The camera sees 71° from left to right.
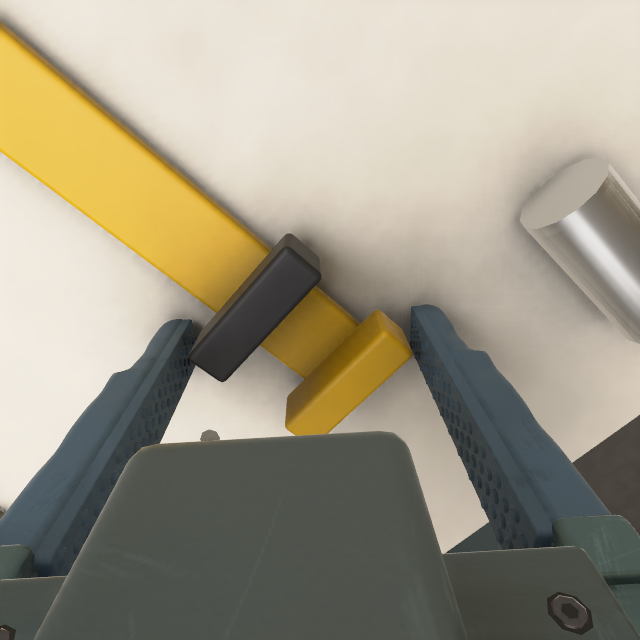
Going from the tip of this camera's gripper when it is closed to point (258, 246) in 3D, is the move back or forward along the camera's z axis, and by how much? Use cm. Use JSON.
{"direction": "back", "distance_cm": 2.2}

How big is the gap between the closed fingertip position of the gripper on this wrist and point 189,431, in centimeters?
6.7

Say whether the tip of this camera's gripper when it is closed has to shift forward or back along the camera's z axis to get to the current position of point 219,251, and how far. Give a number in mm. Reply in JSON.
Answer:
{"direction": "back", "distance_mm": 22}

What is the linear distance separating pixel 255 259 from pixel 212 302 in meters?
0.022

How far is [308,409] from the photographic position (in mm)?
150

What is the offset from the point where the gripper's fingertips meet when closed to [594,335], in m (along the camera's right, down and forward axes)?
(0.113, 0.001, 0.004)

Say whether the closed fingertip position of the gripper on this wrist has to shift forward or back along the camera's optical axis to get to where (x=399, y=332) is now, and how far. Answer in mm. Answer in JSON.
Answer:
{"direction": "back", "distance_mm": 18}

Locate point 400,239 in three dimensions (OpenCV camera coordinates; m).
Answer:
(0.028, -0.028, 0.155)

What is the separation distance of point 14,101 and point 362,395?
0.136 metres

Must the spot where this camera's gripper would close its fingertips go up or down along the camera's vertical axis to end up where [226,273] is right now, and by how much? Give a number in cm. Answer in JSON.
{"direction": "up", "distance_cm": 2.0}

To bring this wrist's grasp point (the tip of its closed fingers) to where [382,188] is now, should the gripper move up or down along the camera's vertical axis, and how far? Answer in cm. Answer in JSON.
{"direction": "up", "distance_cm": 4.8}

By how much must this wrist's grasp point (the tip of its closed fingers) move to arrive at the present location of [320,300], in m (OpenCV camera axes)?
(0.007, -0.011, -0.014)

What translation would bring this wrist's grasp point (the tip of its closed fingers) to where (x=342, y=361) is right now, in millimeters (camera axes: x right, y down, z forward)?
(14, 9, -20)

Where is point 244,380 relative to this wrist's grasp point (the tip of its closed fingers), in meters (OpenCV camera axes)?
(-0.024, 0.019, 0.008)

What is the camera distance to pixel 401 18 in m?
0.128

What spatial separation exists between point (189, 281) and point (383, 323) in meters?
0.067

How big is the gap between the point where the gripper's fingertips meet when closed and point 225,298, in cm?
3.2

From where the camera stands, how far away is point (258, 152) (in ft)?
0.466

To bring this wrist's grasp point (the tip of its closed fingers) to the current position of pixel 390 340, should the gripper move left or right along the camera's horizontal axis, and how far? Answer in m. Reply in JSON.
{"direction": "right", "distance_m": 0.029}

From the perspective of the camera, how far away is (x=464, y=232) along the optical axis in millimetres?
154
